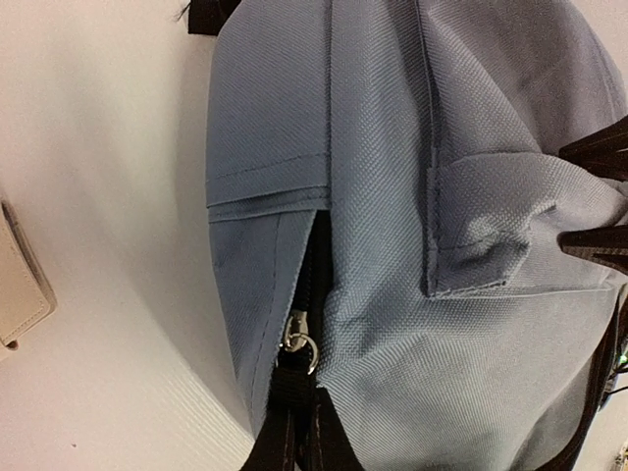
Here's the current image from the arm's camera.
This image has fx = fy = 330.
Prompt: Estimate how far from the lens the spot at x=379, y=295 is. Round it. Don't use digits.
Response: nine centimetres

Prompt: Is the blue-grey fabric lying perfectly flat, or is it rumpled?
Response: Rumpled, with folds

Prompt: Would the metal zipper slider near x=300, y=343 be more than 5 centimetres from the camera in this shot? Answer yes or no.
Response: yes

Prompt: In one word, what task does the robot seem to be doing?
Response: Zipping

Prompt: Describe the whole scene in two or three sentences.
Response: A blue-grey fabric item, which looks like a bag, lies on a pale surface. Black gripper fingers at the bottom are at a metal zipper slider with a ring, while another pair of dark fingers reaches in from the right beside the fabric. Part of a beige item with stitched edges shows at the left edge.

